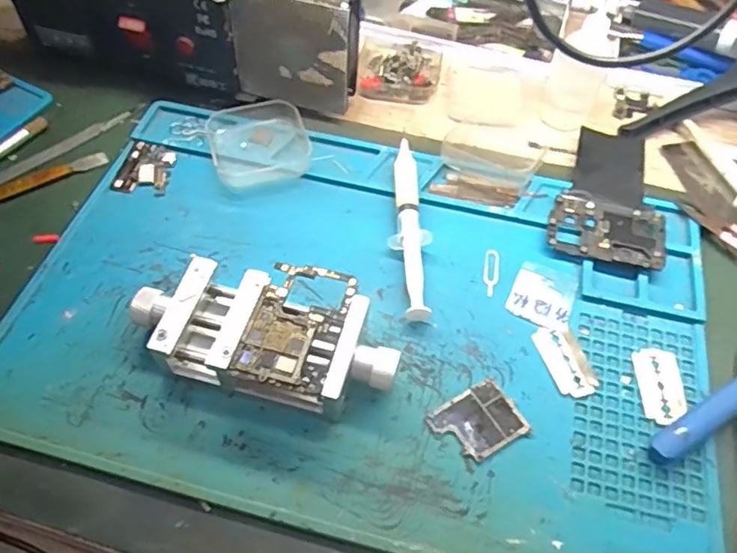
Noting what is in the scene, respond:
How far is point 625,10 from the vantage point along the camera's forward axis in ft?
1.574

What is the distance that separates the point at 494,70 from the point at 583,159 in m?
0.111

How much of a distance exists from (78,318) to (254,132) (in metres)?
0.166

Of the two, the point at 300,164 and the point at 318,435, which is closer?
the point at 318,435

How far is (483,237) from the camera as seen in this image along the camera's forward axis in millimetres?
364

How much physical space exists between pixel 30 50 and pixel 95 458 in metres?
0.307

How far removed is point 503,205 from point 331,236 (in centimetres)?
11.1

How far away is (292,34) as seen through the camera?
381 mm

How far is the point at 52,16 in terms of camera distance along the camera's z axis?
0.411m

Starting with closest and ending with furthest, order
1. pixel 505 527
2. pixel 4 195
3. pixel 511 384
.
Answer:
pixel 505 527 < pixel 511 384 < pixel 4 195

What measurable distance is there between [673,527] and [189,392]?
24.2cm

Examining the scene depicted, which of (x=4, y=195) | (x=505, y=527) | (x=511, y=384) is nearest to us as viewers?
(x=505, y=527)

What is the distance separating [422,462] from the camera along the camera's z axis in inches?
11.29

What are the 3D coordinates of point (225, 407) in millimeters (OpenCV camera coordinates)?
(-72, 66, 298)

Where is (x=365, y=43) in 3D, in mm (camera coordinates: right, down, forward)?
(-3, -183, 464)

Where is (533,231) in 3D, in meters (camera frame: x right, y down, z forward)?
(0.102, -0.028, 0.366)

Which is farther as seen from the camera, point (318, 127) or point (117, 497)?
point (318, 127)

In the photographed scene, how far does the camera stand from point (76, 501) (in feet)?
0.904

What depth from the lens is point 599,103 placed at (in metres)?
0.441

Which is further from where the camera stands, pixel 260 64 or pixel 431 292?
pixel 260 64

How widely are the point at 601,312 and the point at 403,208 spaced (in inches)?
5.12

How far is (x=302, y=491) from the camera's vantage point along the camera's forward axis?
278mm

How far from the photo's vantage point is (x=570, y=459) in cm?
29.0
